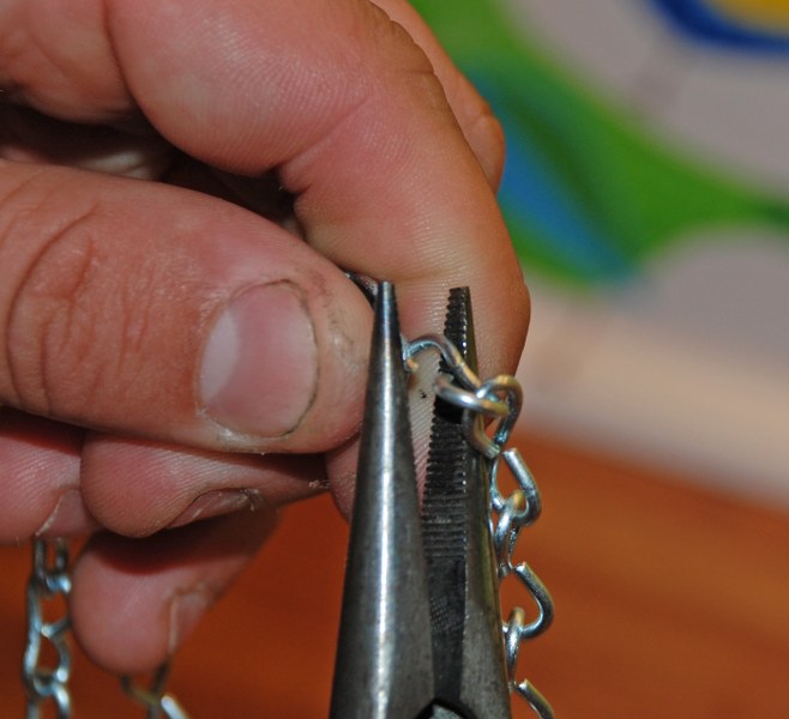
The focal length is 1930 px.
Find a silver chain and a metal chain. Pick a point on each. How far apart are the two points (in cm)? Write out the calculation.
Silver chain: at (501, 507), depth ~ 18.9 cm
Metal chain: at (48, 630), depth ~ 24.4 cm
Offset in the image plane ~ 5.8 cm
Depth offset = 24.4 - 18.9 = 5.5 cm
Total distance = sqrt(offset in the image plane**2 + depth offset**2) = sqrt(5.8**2 + 5.5**2) = 8.0 cm
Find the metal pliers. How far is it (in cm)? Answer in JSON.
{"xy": [417, 556], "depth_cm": 17.9}
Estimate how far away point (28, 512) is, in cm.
24.2
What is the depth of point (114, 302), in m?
0.196
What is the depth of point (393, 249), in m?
0.215
